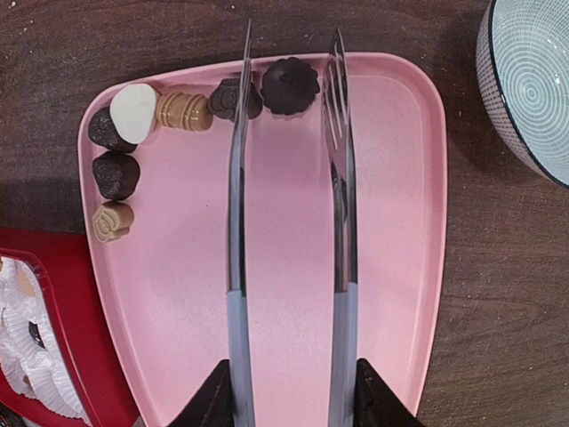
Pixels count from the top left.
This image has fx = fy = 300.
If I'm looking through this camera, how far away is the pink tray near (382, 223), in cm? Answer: Approximately 16.3 centimetres.
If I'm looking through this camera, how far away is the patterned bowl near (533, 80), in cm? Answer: Approximately 12.8 centimetres.
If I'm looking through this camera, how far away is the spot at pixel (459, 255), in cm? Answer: Approximately 16.3 centimetres.
